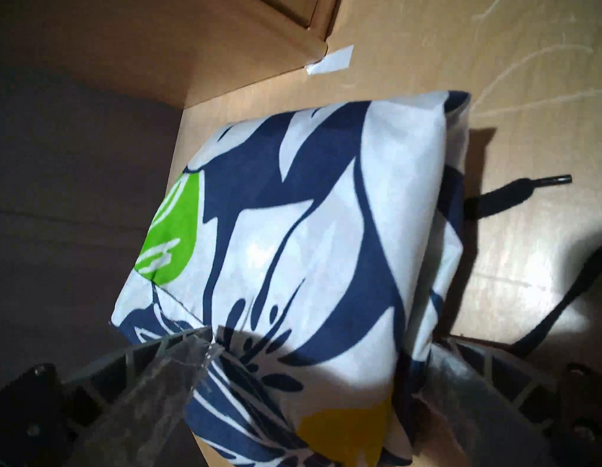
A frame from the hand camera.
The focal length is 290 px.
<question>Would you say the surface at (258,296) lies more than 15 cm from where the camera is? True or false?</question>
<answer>False.</answer>
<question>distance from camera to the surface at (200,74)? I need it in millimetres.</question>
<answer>About 266 mm.</answer>
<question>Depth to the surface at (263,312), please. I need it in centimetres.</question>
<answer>About 11.1 cm.</answer>
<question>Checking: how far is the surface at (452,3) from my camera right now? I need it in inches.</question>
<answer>About 4.5 in.</answer>
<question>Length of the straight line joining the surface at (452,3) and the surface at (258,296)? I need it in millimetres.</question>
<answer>About 160 mm.</answer>
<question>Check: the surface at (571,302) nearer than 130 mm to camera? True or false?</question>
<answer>True.</answer>
